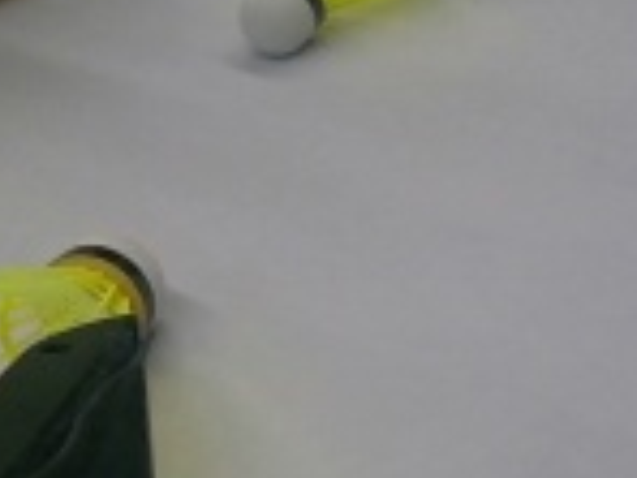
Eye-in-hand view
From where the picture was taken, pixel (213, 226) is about 0.261 meters away.
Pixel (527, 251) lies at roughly 0.236 meters from the camera.
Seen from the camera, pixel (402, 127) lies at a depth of 0.293 meters.
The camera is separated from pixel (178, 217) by 0.267 meters.
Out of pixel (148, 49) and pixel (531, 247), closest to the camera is pixel (531, 247).
